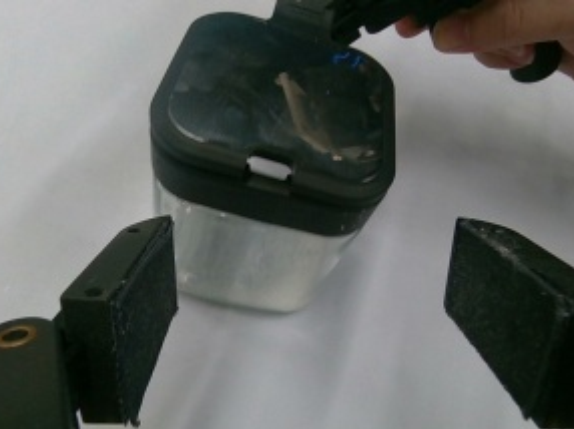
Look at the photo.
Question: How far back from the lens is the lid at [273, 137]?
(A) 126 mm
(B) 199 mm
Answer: (A) 126 mm

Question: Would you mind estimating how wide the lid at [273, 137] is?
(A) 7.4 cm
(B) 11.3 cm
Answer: (A) 7.4 cm

